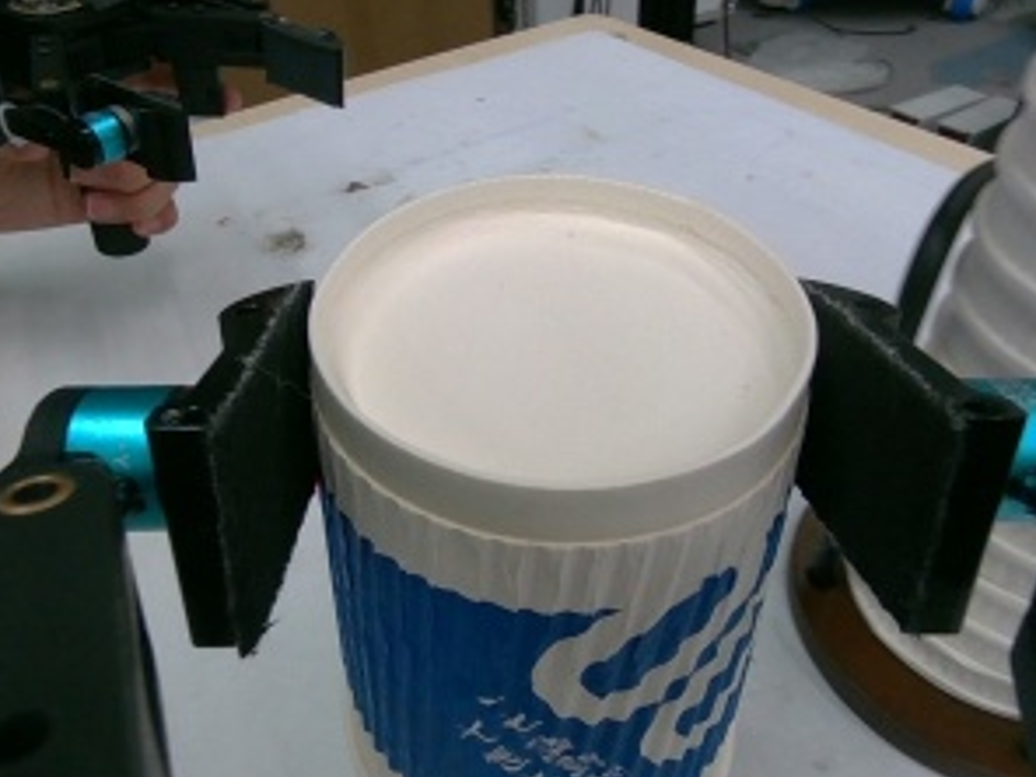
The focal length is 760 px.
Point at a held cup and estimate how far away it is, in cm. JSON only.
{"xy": [558, 537], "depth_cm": 7.5}
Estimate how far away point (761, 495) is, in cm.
8.2
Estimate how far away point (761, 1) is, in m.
2.70
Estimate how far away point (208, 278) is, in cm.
39.7
